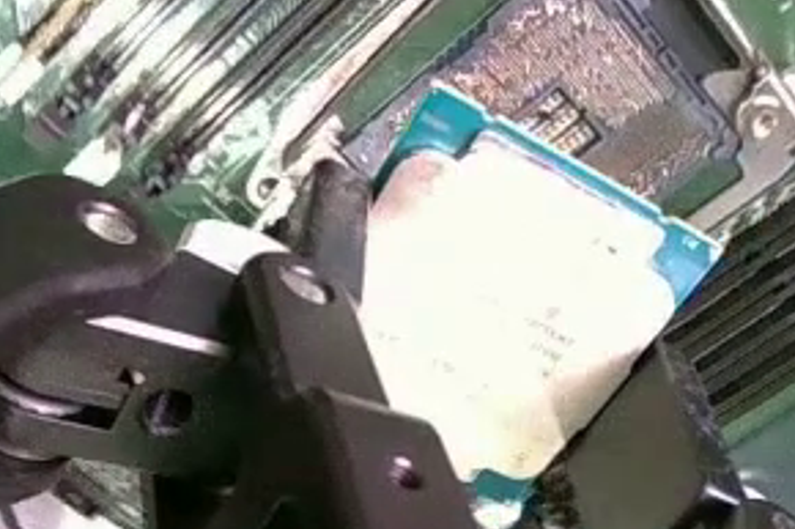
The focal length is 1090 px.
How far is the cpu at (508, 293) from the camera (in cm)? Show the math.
Real size ≈ 4.4 cm
Endpoints: (380, 191), (617, 381)
Size in pixels = √((617 - 380)² + (381 - 191)²) = 304 px
Depth = focal length · real size / size in pixels = 1090 · 4.4 / 304 = 15.8 cm
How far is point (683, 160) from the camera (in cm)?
21.1
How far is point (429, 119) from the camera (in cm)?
13.8
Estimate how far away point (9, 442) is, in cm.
10.2
